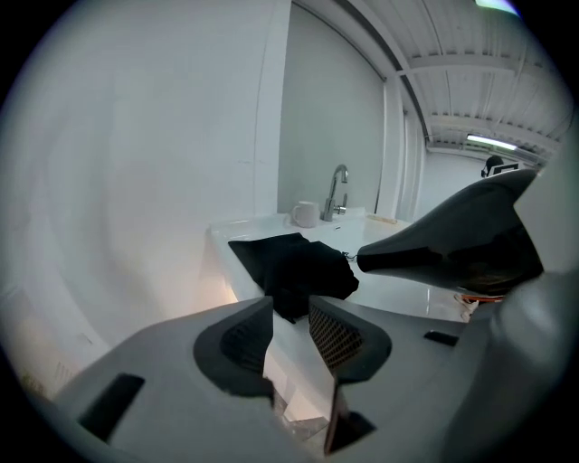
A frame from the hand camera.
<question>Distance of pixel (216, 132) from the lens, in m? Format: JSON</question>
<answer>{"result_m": 0.325}</answer>
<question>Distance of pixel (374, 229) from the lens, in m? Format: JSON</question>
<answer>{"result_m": 0.703}</answer>
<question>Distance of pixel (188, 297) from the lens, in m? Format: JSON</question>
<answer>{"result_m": 0.399}</answer>
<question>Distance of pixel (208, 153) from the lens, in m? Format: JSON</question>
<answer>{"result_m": 0.333}</answer>
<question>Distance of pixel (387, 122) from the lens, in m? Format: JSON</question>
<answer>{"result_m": 1.182}</answer>
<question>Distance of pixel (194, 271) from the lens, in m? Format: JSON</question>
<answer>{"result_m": 0.397}</answer>
